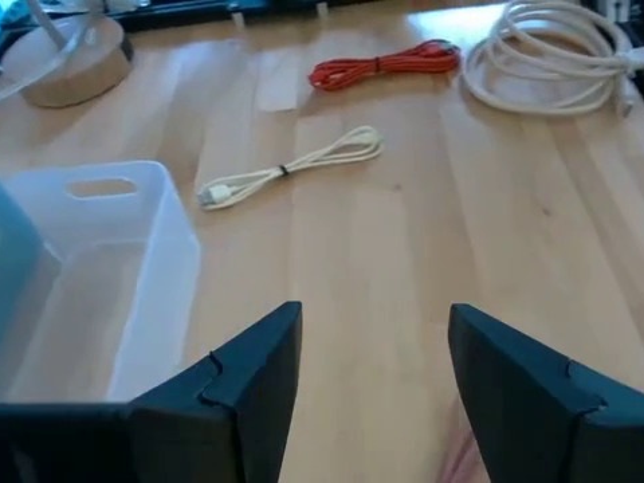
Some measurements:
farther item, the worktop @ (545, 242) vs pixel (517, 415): the worktop @ (545, 242)
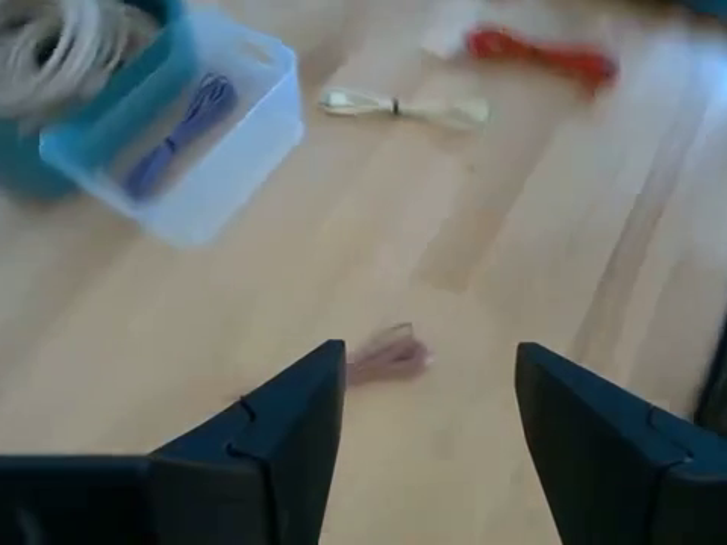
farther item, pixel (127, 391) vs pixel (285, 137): pixel (285, 137)
